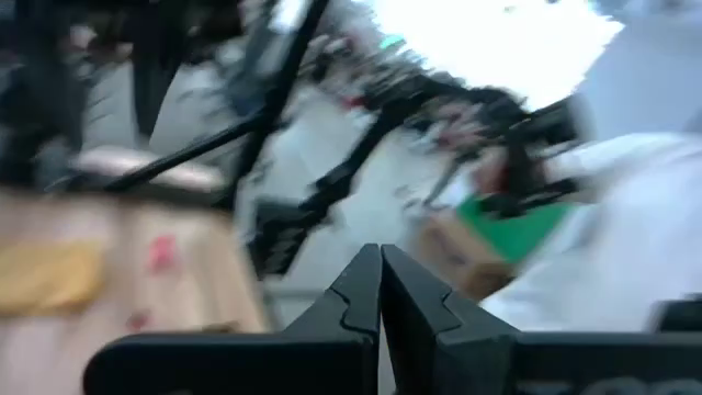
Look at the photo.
What is the distance between the camera and point (625, 109)?

~10.1 feet

How much distance separates the camera from point (489, 323)?

~0.2 feet

In the actual world, point (303, 139) is how far from point (658, 117)?

~11.1 feet

What's the 3D distance point (625, 109) to point (457, 46)?

~5.9 feet

Estimate depth: point (303, 139).

~13.9 feet

What distance separates point (299, 157) from the camera?

~12.1 feet

